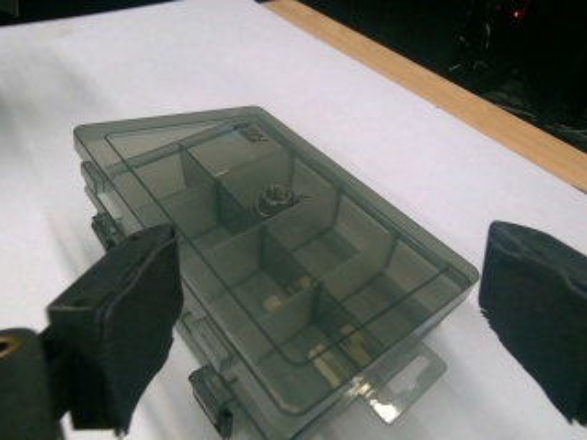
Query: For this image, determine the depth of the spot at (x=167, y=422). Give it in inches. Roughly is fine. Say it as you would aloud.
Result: seven inches
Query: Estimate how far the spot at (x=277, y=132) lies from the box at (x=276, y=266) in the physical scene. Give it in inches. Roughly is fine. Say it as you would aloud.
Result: four inches
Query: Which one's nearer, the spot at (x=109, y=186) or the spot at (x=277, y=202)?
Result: the spot at (x=109, y=186)
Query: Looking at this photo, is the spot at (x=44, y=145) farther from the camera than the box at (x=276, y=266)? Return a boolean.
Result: true
